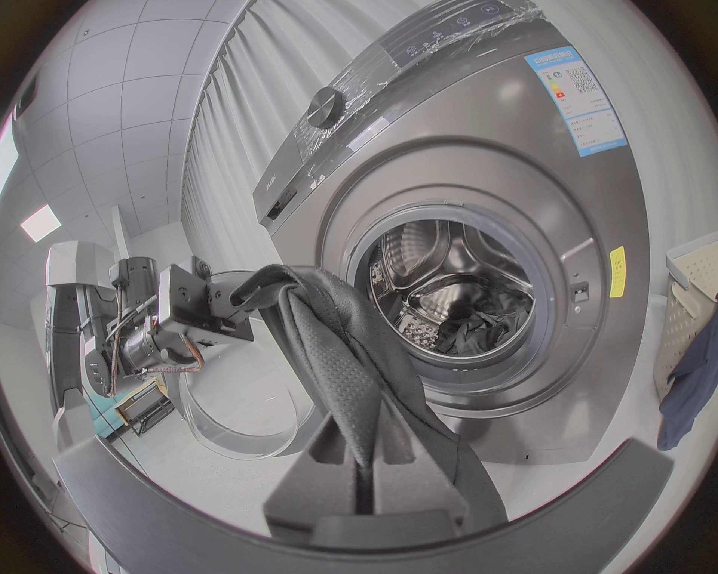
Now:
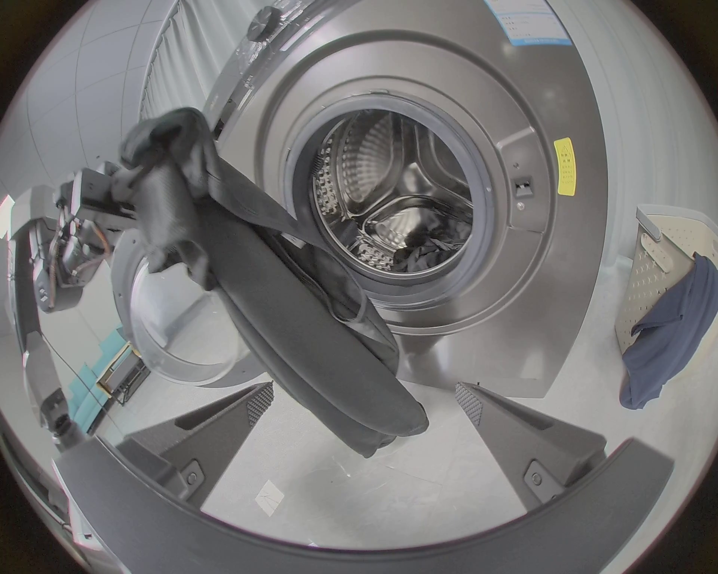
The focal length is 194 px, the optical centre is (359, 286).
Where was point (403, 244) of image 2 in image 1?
[446, 315]
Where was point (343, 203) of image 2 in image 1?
[388, 277]
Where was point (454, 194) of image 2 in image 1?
[497, 269]
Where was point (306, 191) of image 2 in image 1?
[365, 279]
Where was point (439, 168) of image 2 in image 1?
[484, 245]
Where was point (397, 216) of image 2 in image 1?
[442, 290]
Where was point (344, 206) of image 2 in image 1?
[389, 279]
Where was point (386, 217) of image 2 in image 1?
[431, 291]
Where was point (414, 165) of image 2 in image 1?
[458, 241]
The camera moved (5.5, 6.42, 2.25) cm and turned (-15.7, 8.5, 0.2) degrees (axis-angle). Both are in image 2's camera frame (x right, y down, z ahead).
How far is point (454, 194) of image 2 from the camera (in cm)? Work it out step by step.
In image 1: (497, 269)
Lens distortion: too large to triangulate
Estimated depth ≈ 42.5 cm
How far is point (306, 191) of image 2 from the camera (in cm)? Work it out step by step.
In image 1: (365, 279)
Lens distortion: too large to triangulate
Estimated depth ≈ 32.8 cm
